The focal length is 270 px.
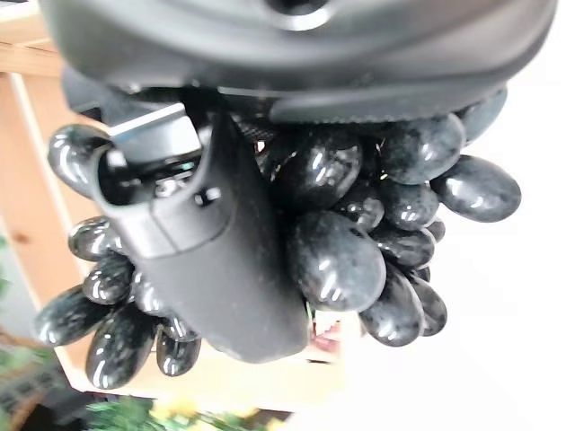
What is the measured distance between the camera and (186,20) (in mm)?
37

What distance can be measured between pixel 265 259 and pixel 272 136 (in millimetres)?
37

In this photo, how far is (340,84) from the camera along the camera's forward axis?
0.154 ft

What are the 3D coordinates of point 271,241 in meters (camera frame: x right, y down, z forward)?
(-0.004, 0.004, 0.070)

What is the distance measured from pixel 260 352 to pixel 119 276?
5.9cm

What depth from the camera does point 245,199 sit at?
6.0 centimetres

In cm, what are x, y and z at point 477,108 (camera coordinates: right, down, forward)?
(5.7, -3.5, 8.0)

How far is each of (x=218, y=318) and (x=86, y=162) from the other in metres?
0.058

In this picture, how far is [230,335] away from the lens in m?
0.073

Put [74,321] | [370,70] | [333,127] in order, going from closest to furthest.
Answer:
[370,70]
[333,127]
[74,321]

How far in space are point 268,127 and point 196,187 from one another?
0.031 metres

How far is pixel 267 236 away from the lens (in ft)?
0.224

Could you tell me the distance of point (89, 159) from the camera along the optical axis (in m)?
0.077

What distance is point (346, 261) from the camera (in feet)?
0.218

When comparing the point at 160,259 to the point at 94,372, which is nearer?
the point at 160,259

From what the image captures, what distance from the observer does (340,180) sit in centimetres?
6.9

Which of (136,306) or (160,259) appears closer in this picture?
(160,259)

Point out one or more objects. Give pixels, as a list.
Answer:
- black grapes (341, 234)
